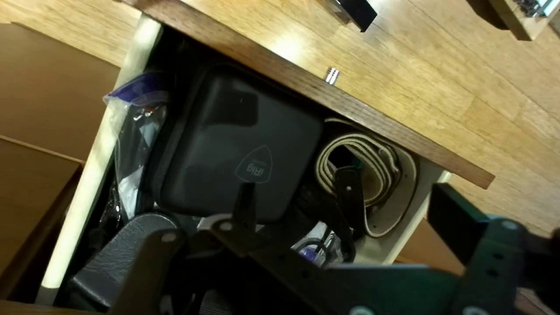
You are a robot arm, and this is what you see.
black leather case in frame = yes
pixel of the rolled belt = 367,170
distance from camera to point 301,223 = 29.5 centimeters
point 395,137 distance from viewpoint = 25.3 centimeters
the open drawer near 94,170 observed depth = 22.2 centimeters
